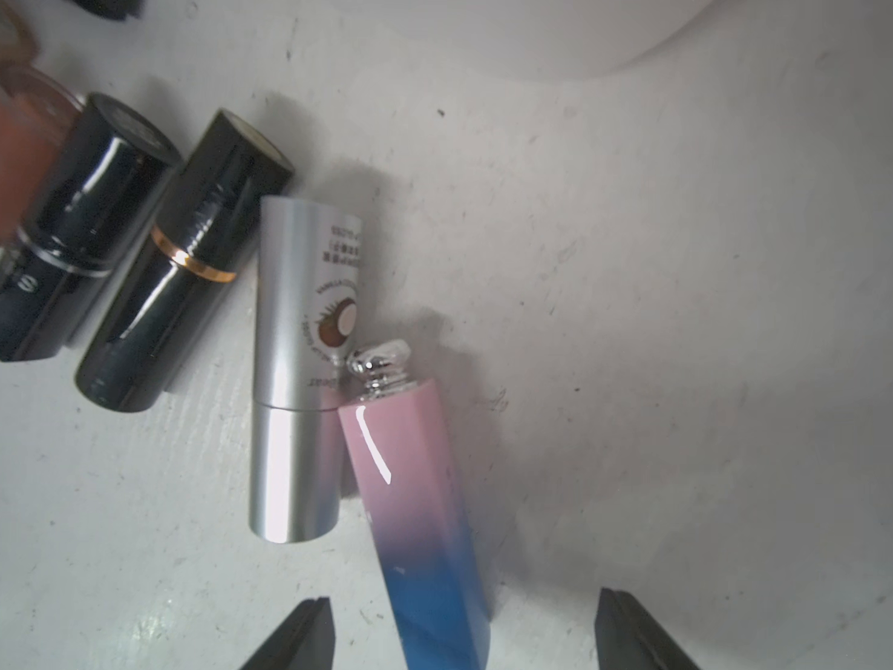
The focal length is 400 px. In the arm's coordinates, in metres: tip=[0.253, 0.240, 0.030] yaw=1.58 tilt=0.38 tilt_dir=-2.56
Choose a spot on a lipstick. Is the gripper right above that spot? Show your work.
Lipstick: at (196, 248)
Spot straight below the gripper: (442, 603)
Offset right in the picture: about -0.060 m
Offset up in the picture: about 0.079 m
Picture right, in the arm's axes = (cos(yaw), sin(yaw)) = (cos(1.58), sin(1.58)) = (-0.009, 1.000)
Picture up, in the arm's axes = (-sin(yaw), cos(yaw)) = (-1.000, -0.009)
Move = offset right * picture right + offset up * picture up = -0.060 * (-0.009, 1.000) + 0.079 * (-1.000, -0.009) = (-0.078, -0.061) m
Target = tip + move = (0.253, 0.240) + (-0.078, -0.061) = (0.175, 0.179) m
Distance to move = sqrt((-0.078)^2 + (-0.061)^2) = 0.099 m
Lined up (within 0.02 m)? 0.099 >= 0.02, so no
